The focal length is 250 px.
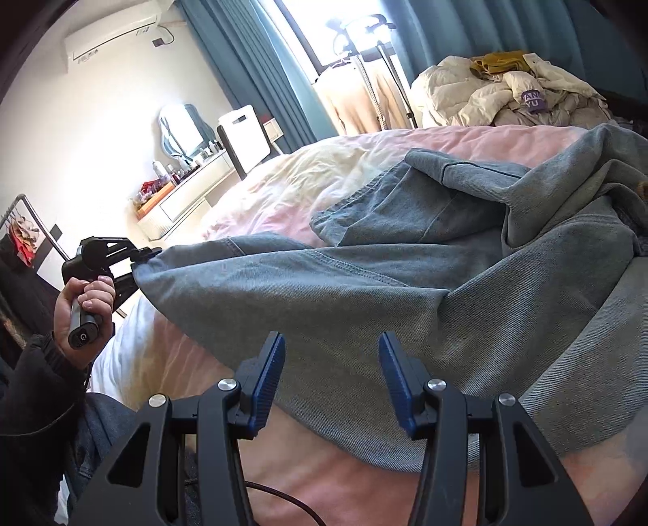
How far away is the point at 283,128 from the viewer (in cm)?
160.5

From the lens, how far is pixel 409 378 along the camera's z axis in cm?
8.3

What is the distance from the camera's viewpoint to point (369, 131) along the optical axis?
3.937 feet

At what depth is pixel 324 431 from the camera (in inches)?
6.08

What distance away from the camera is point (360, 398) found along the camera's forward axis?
15.7 centimetres

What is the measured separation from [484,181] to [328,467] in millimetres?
259

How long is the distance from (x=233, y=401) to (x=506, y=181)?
23.5 cm

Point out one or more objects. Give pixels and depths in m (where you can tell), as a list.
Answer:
- bed [324, 162]: 0.470 m
- denim garment [405, 291]

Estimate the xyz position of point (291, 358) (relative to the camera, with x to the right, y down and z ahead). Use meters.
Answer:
(-0.030, 0.069, 0.188)

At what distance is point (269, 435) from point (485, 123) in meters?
1.005

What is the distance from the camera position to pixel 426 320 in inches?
6.00

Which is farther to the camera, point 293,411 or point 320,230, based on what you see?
point 320,230

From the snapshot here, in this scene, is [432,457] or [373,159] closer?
[432,457]

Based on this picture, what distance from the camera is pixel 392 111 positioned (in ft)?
3.633

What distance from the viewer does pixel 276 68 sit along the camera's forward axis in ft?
3.977

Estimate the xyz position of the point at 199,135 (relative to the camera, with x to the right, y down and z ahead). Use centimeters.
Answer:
(-91.8, -96.5, 137.8)

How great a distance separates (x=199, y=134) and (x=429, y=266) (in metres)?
1.818

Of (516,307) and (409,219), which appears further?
(409,219)
